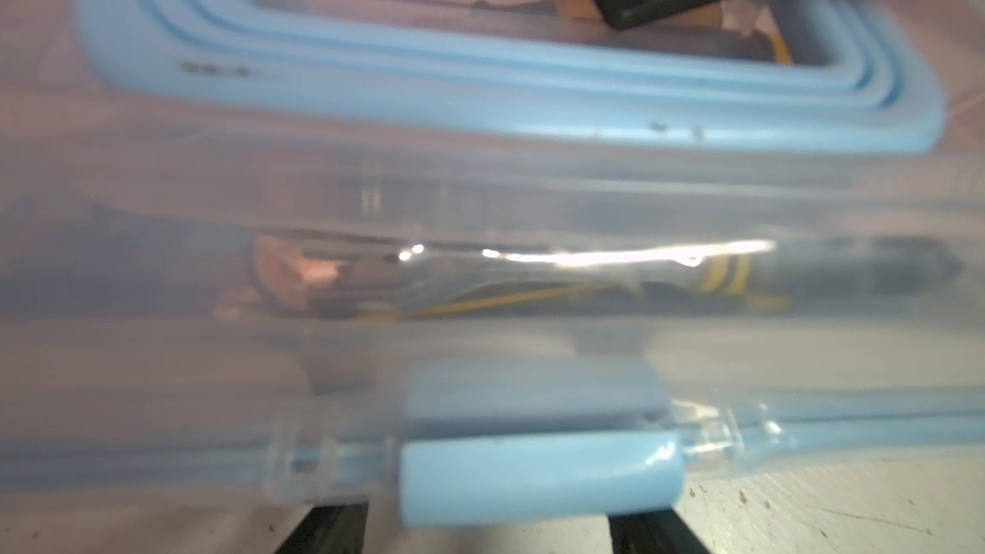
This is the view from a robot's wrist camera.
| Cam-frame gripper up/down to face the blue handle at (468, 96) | up |
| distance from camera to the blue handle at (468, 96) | 67 mm |
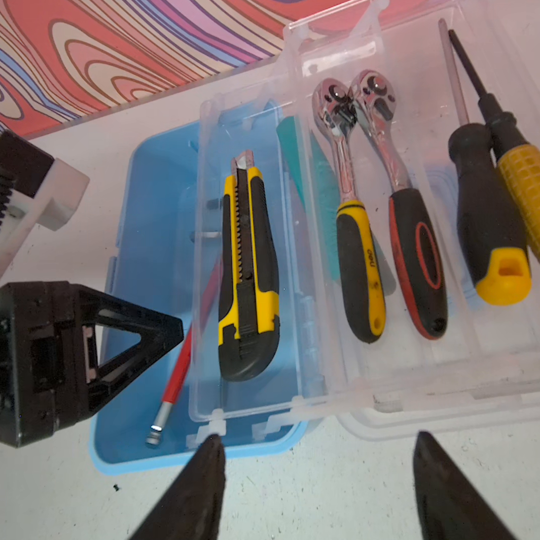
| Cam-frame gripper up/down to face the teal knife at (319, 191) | up |
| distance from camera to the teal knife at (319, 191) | 190 mm |
